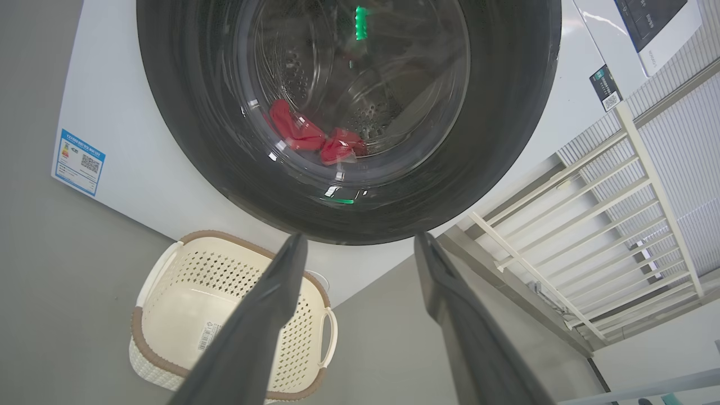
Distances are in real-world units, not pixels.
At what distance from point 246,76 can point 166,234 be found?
13.31 inches

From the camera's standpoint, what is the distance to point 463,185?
1.274 feet

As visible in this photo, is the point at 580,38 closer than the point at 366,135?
Yes

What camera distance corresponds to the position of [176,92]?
32.8 cm

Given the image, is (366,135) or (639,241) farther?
(639,241)

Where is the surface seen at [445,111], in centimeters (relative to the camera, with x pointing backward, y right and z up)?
(-36.6, 11.6, 11.5)

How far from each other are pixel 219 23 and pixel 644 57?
53.1 cm

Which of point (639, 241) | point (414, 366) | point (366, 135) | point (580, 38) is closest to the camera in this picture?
point (580, 38)

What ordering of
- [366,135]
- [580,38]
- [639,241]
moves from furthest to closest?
1. [639,241]
2. [366,135]
3. [580,38]

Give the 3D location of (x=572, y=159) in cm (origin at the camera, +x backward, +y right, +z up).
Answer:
(-132.9, 106.0, 18.9)

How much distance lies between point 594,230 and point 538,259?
34.4cm

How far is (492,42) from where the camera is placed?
0.976 ft

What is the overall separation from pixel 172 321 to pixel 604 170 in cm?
180.3

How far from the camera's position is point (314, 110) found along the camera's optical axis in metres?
0.45

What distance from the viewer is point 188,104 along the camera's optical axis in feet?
1.11

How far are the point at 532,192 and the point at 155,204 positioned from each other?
1.53 metres

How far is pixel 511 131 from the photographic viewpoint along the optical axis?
341mm

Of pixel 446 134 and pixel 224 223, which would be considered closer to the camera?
pixel 446 134

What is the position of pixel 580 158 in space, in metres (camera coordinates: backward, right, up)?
(-1.300, 1.075, 0.188)

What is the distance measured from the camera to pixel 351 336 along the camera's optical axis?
0.68 meters

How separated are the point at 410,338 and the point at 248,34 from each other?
0.85 meters

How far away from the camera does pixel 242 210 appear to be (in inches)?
18.44

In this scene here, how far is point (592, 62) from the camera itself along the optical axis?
331mm
